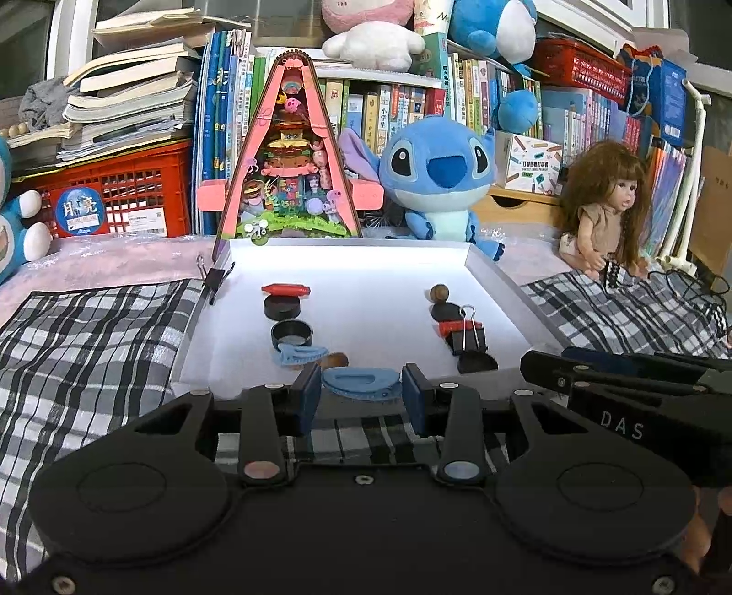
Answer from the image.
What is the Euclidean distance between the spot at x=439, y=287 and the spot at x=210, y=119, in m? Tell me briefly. The distance separating the spot at x=439, y=287 and the spot at x=210, y=119 is roughly 0.361 metres.
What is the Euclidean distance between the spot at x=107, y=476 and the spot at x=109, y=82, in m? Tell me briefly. The distance separating the spot at x=107, y=476 and the spot at x=109, y=82 is roughly 0.476 metres.
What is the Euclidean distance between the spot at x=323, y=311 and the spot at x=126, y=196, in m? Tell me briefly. The distance separating the spot at x=323, y=311 and the spot at x=126, y=196 is roughly 0.338 metres.
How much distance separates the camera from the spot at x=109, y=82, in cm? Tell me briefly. The spot at x=109, y=82 sits 28.6 centimetres from the camera.
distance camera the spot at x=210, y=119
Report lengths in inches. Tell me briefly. From where the picture was taken, the spot at x=210, y=119 is about 15.0 inches away.
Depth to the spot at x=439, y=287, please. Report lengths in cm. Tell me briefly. The spot at x=439, y=287 sits 33.7 centimetres from the camera.
